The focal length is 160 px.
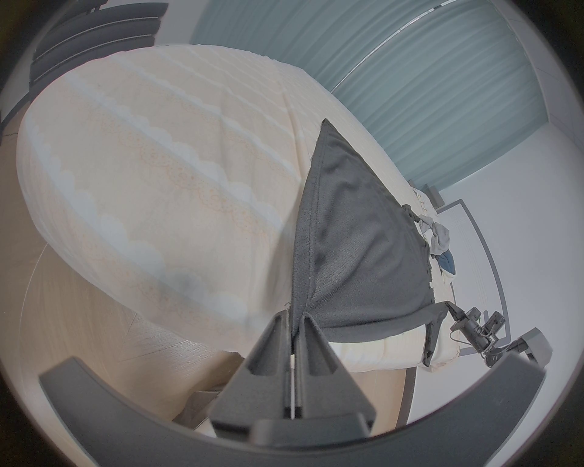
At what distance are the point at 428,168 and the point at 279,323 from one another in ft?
7.091

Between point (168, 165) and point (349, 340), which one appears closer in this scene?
point (168, 165)

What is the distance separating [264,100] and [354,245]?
0.284 metres

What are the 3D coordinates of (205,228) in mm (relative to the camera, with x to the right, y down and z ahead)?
(-56, -3, 96)

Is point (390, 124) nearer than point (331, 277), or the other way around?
point (331, 277)

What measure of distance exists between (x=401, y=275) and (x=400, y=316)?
0.076 m

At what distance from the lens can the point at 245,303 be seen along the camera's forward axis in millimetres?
96

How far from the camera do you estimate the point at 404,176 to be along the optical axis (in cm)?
153.1

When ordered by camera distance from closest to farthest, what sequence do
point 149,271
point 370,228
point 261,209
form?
point 149,271 < point 261,209 < point 370,228

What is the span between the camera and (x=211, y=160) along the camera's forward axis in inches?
4.55

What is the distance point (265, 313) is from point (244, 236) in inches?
2.20

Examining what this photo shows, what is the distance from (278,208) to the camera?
0.462 feet

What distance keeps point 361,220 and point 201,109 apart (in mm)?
247

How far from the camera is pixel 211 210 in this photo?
102 millimetres

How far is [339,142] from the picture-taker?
30.6 cm

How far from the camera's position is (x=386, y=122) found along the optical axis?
1.148 metres

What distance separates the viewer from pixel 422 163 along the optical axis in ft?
4.383

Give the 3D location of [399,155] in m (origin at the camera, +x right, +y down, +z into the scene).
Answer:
(1.139, -0.818, 1.358)

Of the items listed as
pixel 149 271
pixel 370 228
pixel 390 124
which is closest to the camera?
pixel 149 271

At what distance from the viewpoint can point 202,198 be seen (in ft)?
0.330

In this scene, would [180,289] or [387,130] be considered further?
[387,130]

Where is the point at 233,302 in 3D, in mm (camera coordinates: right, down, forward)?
(-37, 45, 93)

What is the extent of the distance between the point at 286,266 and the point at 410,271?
12.24 inches
